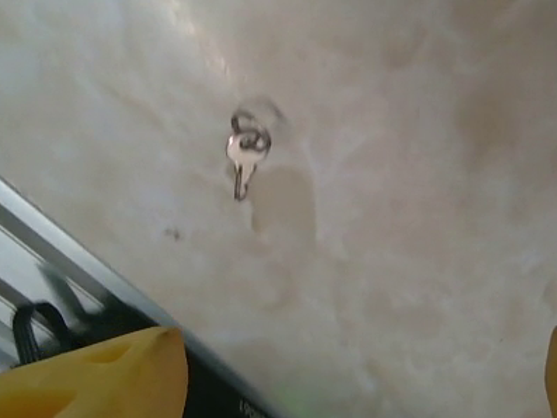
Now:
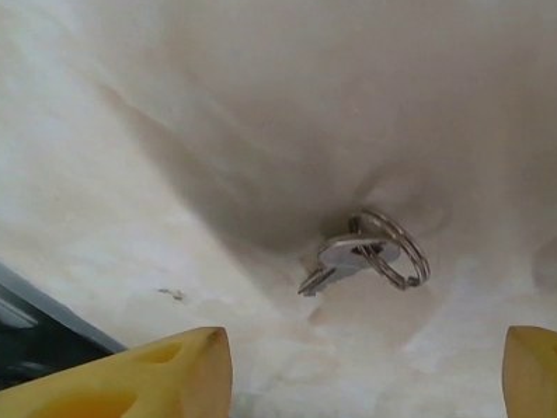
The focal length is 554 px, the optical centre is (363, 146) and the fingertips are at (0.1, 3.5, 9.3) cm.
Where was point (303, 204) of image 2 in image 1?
[212, 127]
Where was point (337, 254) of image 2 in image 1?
[234, 150]
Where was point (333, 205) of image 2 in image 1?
[223, 120]
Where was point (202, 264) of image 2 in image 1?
[180, 196]
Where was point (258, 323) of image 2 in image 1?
[229, 243]
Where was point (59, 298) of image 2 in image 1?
[113, 264]
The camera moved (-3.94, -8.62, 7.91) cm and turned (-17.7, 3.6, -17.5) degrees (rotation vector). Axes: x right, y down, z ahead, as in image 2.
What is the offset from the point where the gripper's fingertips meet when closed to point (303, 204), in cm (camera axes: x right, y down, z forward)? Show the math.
Match in image 1: (212, 127)
Lens distortion: small
With the camera's turn undone = (212, 127) rotated by (17.7, -3.6, 17.5) degrees = (203, -108)
Shift in y = -108 - 204 = -312 px
Pixels from centre = -108 - 146 = -254 px
Depth = (focal length · move down - pixels from centre · move ahead) / shift = (554 · (-8.62) - (-254) · 7.91) / (-312) = (-4775.48 - (-2009.14)) / (-312) = -2766.34 / (-312) = 8.9 cm
Right of the camera = (x - centre x) · depth / focal length = (303 - 363) · 8.9 / 554 = -1.0 cm
Down from the camera = (y - centre y) · depth / focal length = (204 - 146) · 8.9 / 554 = 0.9 cm
From the fingertips = (right, down, depth) - fingertips = (-1.0, 0.9, 8.9) - (0.1, 3.5, 9.3) = (-1.1, -2.6, -0.4) cm
Between the fingers? no
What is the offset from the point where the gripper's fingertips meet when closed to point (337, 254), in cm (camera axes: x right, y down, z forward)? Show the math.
Match in image 1: (234, 150)
Lens distortion: small
With the camera's turn undone = (234, 150) rotated by (17.7, -3.6, 17.5) degrees = (221, -74)
Shift in y = -74 - 254 = -328 px
Pixels from centre = -74 - 146 = -220 px
Depth = (focal length · move down - pixels from centre · move ahead) / shift = (554 · (-8.62) - (-220) · 7.91) / (-328) = (-4775.48 - (-1740.2)) / (-328) = -3035.28 / (-328) = 9.3 cm
Right of the camera = (x - centre x) · depth / focal length = (337 - 363) · 9.3 / 554 = -0.4 cm
Down from the camera = (y - centre y) · depth / focal length = (254 - 146) · 9.3 / 554 = 1.8 cm
From the fingertips = (right, down, depth) - fingertips = (-0.4, 1.8, 9.3) - (0.1, 3.5, 9.3) = (-0.5, -1.7, 0.0) cm
Between the fingers? maybe
